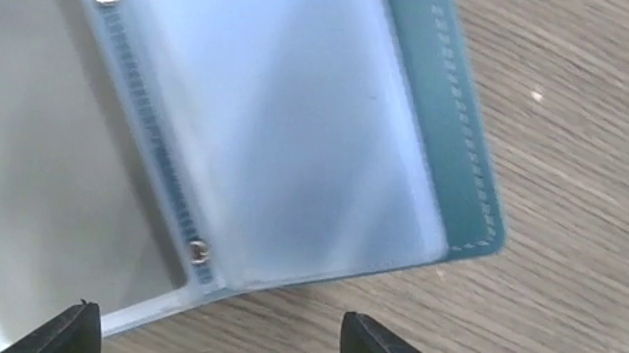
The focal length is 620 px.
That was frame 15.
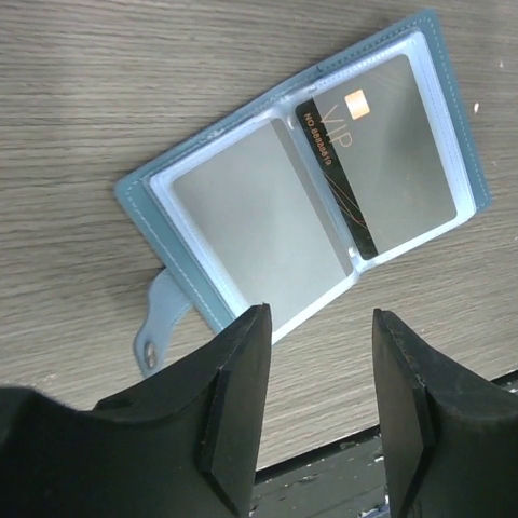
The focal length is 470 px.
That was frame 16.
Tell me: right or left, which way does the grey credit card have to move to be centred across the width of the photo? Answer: left
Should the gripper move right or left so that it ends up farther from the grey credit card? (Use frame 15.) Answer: right
